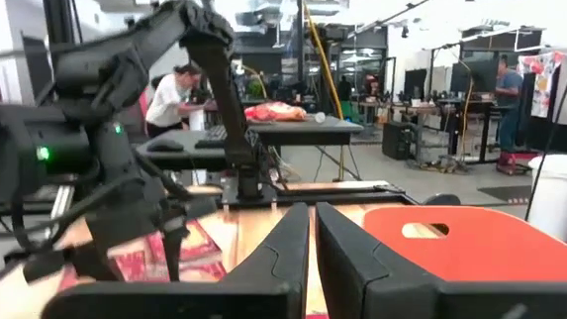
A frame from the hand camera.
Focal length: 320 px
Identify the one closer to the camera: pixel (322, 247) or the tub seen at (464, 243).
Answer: pixel (322, 247)
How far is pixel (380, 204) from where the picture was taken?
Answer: 29.9 inches
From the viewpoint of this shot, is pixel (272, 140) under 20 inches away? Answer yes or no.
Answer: no
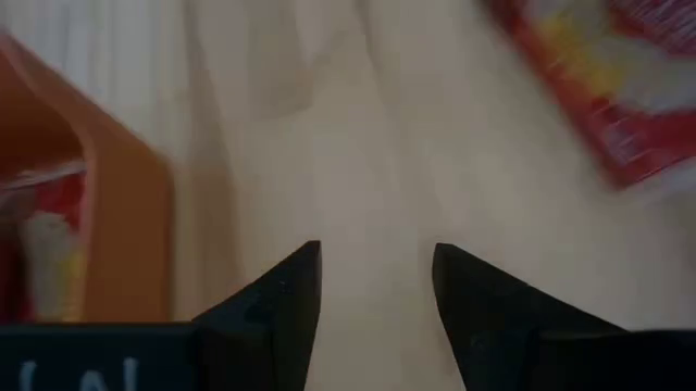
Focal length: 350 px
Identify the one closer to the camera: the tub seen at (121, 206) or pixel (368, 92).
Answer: the tub seen at (121, 206)
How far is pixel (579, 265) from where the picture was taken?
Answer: 7.0 inches
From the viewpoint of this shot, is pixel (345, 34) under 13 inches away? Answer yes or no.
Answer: yes
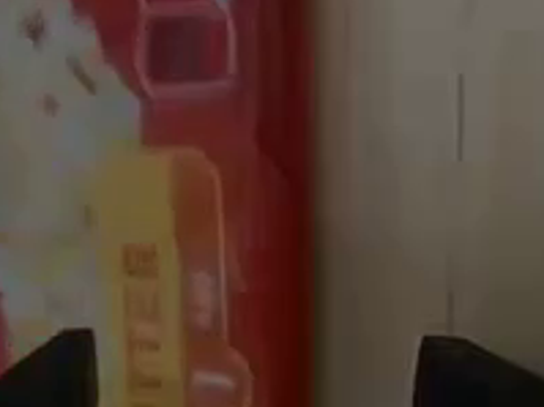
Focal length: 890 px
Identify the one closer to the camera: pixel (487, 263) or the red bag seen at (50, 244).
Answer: pixel (487, 263)
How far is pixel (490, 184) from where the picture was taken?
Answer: 4.0 inches
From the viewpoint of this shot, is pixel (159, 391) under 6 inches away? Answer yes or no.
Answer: yes
